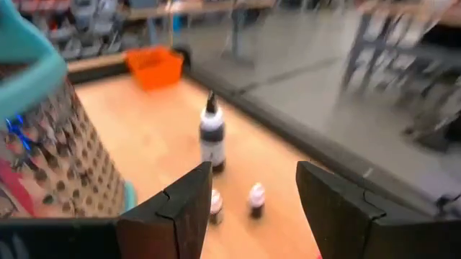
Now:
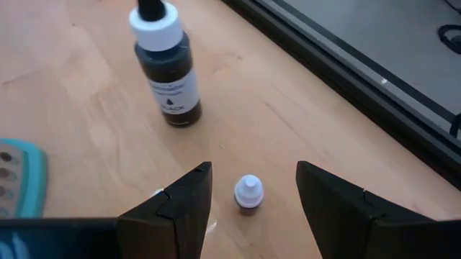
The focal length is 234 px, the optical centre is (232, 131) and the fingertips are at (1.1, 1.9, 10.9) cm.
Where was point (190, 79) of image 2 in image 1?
[222, 145]
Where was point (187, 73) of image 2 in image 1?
[222, 140]
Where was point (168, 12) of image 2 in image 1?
[218, 110]
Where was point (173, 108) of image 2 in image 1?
[212, 160]
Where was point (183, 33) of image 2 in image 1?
[222, 120]
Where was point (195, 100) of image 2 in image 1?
[223, 157]
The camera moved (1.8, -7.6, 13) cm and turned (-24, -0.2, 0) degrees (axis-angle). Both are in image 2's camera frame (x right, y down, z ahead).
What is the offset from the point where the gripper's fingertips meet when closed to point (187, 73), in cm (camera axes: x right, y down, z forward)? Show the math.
Match in image 1: (222, 140)
Lens distortion: small
Without the rotation = (222, 140) rotated by (24, 0.2, 0) degrees = (222, 37)
Parallax in y = 37 - 73 = -36 px
Pixels from centre = 37 - 131 = -94 px
Depth = (focal length * move down - pixels from centre * move ahead) / parallax = (234 * (-7.6) - (-94) * 13) / (-36) = (-1778.4 - (-1222)) / (-36) = -556.4 / (-36) = 15.5 cm
Right of the camera = (x - centre x) * depth / focal length = (187 - 232) * 15.5 / 234 = -3.0 cm
Down from the camera = (y - centre y) * depth / focal length = (73 - 131) * 15.5 / 234 = -3.8 cm
From the fingertips = (right, down, depth) - fingertips = (-3.0, -3.8, 15.5) - (1.1, 1.9, 10.9) = (-4.1, -5.7, 4.6) cm
If I closed now, would that point be between the fingertips? no
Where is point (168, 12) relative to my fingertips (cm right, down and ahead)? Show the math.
Match in image 1: (218, 110)
Lens distortion: small
Without the rotation = (218, 110) rotated by (24, 0.2, 0) degrees = (217, 1)
Parallax in x = 217 - 168 = 49 px
Pixels from centre = 217 - 232 = -15 px
Depth = (focal length * move right - pixels from centre * move ahead) / parallax = (234 * 1.8 - (-15) * 13) / 49 = (421.2 - (-195)) / 49 = 616.2 / 49 = 12.6 cm
Right of the camera = (x - centre x) * depth / focal length = (168 - 232) * 12.6 / 234 = -3.4 cm
Down from the camera = (y - centre y) * depth / focal length = (12 - 131) * 12.6 / 234 = -6.4 cm
From the fingertips = (right, down, depth) - fingertips = (-3.4, -6.4, 12.6) - (1.1, 1.9, 10.9) = (-4.5, -8.3, 1.7) cm
If I closed now, would that point be between the fingertips? no
